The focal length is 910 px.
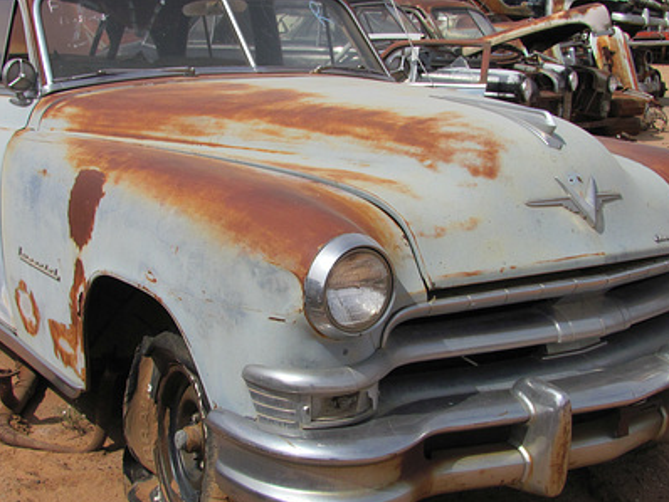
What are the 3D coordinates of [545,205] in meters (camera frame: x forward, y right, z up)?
(2.57, 0.59, 0.13)

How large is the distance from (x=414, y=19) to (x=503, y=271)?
334 inches

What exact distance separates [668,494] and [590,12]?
7.94 metres

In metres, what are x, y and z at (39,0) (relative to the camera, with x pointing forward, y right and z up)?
(3.43, -1.12, 0.95)

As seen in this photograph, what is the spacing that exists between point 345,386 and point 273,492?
301mm

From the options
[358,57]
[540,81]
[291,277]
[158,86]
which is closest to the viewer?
[291,277]

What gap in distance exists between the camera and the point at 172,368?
2553 mm

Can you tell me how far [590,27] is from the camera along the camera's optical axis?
10.1 meters

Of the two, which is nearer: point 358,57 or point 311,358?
point 311,358

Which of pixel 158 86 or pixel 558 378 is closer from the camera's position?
pixel 558 378

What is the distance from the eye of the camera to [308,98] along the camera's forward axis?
318cm

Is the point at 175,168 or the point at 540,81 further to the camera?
the point at 540,81

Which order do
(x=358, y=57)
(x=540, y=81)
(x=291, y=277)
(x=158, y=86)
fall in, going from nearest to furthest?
(x=291, y=277)
(x=158, y=86)
(x=358, y=57)
(x=540, y=81)

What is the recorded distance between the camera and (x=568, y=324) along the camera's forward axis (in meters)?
2.44

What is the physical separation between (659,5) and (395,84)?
1319cm

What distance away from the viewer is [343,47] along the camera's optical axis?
13.4 ft

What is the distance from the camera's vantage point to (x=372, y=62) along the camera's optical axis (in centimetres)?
416

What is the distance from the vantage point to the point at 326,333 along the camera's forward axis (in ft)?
6.77

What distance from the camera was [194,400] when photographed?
8.35ft

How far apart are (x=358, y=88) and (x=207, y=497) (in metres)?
1.72

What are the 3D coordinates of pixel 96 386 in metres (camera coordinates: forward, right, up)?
(3.05, -0.79, -0.45)

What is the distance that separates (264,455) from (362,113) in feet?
4.18

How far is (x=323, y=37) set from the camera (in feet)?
13.3
